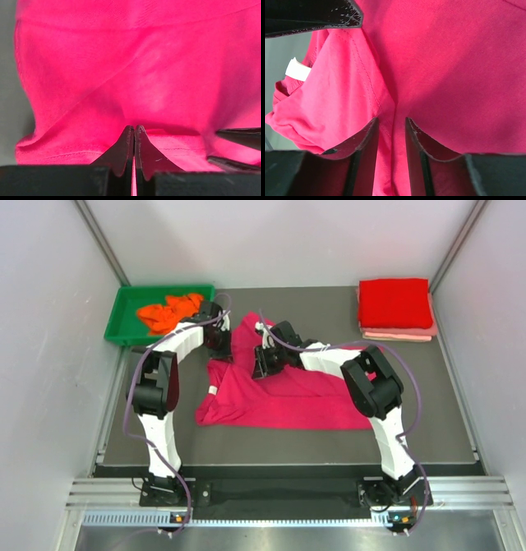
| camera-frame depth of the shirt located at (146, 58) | 15 cm. |
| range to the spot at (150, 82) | 16 cm. |
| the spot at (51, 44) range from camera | 13 cm. |
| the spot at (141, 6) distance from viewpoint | 13 cm. |
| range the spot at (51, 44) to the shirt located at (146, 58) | 7 cm. |
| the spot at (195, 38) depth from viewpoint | 15 cm. |
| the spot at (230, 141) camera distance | 20 cm. |
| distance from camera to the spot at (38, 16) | 12 cm. |
